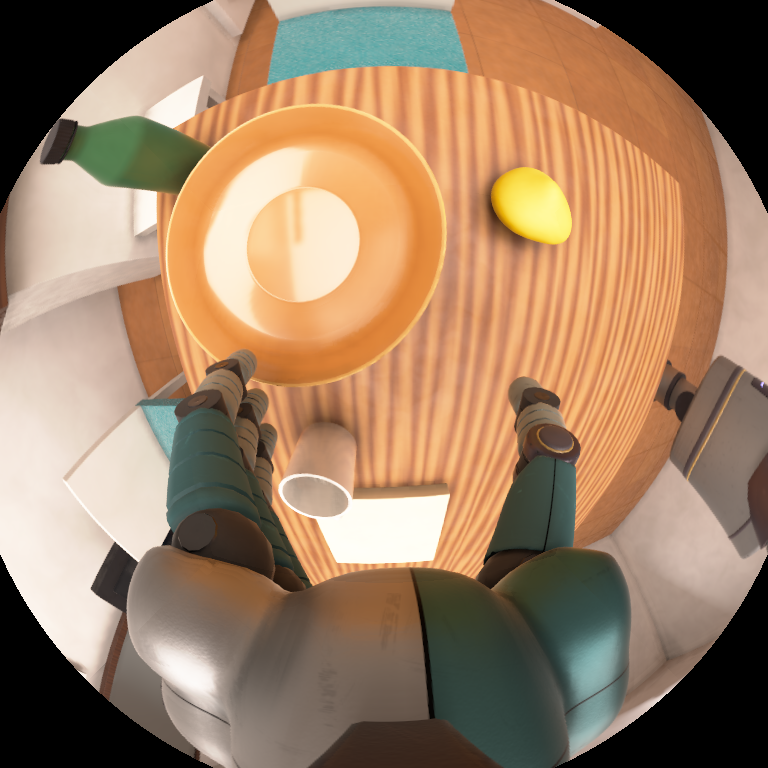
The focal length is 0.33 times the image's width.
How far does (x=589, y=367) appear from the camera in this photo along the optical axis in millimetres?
282

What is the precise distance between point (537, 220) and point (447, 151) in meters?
0.116

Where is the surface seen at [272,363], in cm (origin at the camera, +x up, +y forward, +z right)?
(2.0, 23.3, -11.0)

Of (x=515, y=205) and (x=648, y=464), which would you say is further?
(x=648, y=464)

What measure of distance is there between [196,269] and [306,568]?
72.9 centimetres

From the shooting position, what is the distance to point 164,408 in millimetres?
617

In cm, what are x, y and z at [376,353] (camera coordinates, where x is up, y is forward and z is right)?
(2.6, 21.3, -0.6)

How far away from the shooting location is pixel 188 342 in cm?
26.0

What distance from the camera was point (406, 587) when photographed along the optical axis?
34 millimetres

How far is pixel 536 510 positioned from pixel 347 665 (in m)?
0.091

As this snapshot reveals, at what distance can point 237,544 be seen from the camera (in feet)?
0.147

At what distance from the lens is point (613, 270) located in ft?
0.708

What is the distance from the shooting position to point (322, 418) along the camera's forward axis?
312mm

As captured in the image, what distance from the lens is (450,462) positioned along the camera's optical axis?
13.82 inches

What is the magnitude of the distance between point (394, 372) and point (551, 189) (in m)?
0.250

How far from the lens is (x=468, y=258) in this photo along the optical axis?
8.91 inches

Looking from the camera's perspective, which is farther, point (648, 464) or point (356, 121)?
point (648, 464)

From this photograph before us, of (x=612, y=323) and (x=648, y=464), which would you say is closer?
(x=612, y=323)

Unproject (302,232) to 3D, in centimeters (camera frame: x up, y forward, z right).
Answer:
(14.7, 20.7, -7.9)

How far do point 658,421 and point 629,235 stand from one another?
2.549 m

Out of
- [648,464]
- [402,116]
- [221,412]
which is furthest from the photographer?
[648,464]

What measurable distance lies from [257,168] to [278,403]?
274 millimetres

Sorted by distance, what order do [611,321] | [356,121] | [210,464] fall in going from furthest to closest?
[611,321] > [356,121] > [210,464]
